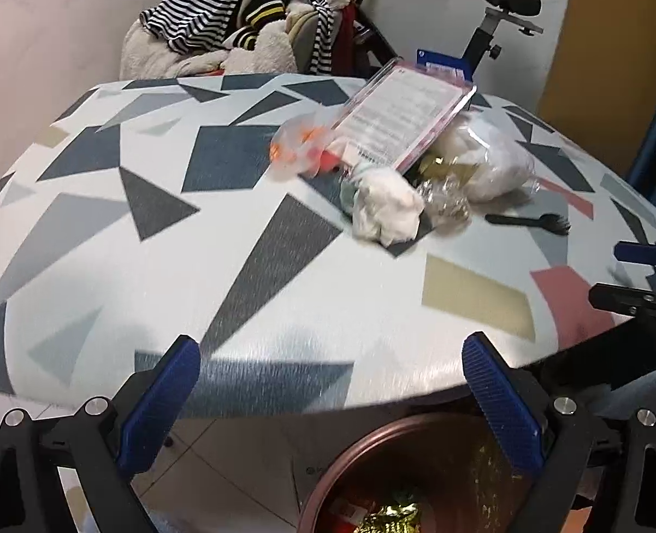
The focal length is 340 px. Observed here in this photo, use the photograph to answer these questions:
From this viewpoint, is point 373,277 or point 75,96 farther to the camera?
point 75,96

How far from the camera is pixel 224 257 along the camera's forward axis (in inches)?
8.54

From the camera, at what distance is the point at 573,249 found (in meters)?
0.260

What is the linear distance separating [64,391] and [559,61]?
3.151ft

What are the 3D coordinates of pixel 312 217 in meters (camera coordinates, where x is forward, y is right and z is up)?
(0.255, -0.012, 0.037)

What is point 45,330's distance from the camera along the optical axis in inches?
6.08

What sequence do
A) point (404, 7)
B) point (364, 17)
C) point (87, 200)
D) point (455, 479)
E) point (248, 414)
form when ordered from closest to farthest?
point (248, 414) → point (87, 200) → point (455, 479) → point (364, 17) → point (404, 7)

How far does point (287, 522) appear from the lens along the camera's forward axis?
1.516ft

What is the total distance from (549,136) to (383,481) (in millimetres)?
658

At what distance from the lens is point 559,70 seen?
0.544 m

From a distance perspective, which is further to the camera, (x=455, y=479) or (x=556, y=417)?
(x=455, y=479)

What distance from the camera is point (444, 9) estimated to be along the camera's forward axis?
1.004 m

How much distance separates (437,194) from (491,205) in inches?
3.62

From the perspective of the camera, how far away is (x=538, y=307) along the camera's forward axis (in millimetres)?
210

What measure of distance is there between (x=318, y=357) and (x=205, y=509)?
527 millimetres

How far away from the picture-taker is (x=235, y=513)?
464 mm

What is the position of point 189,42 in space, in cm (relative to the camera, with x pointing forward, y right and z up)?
(70.2, -37.9, 59.8)
